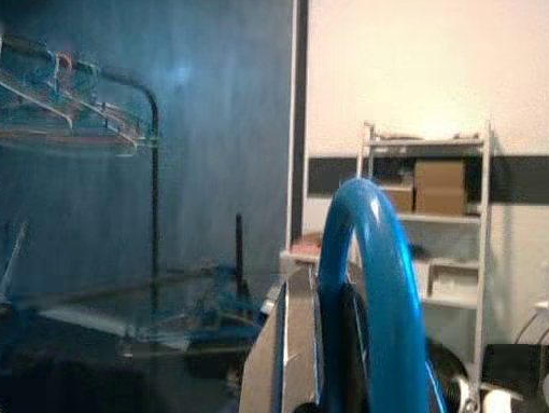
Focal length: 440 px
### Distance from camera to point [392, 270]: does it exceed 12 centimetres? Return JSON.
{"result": false}

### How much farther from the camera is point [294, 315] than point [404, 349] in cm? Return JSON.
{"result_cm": 2.0}

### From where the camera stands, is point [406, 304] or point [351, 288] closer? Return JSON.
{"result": "point [406, 304]"}

